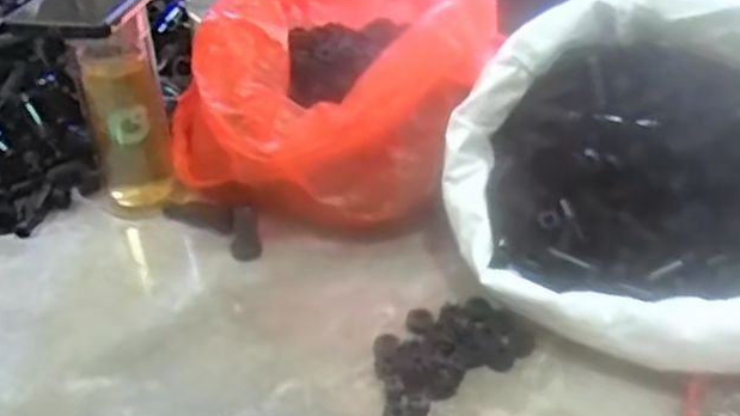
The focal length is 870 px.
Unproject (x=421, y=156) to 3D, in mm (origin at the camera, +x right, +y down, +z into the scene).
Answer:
(40, -40, 673)

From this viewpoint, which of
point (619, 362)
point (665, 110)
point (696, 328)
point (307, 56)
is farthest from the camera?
point (307, 56)

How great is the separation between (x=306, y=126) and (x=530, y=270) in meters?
0.19

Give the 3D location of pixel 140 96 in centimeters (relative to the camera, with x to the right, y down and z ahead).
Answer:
(-18.6, -9.0, 71.5)

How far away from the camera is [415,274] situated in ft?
2.19

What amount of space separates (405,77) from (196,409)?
28.0cm

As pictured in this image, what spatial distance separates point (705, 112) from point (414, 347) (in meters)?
0.27

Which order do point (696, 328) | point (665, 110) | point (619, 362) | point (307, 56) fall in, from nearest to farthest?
point (696, 328)
point (619, 362)
point (665, 110)
point (307, 56)

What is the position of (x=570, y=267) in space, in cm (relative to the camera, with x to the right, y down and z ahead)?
(14.2, 4.2, 61.2)

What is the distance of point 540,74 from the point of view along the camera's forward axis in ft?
2.20

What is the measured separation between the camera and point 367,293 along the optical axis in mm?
648

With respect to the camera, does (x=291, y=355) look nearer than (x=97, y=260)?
Yes

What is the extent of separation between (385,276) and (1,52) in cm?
43.8

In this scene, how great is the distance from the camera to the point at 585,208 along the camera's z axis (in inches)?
25.19

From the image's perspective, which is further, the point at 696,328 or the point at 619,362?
the point at 619,362

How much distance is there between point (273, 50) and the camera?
728 mm

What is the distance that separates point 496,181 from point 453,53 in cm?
10.1

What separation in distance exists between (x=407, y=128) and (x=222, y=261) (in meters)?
0.18

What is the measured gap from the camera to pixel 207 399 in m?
0.56

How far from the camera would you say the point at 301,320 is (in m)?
0.62

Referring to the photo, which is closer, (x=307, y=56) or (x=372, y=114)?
(x=372, y=114)

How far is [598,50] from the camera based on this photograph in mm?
666

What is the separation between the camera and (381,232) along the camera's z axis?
0.71m
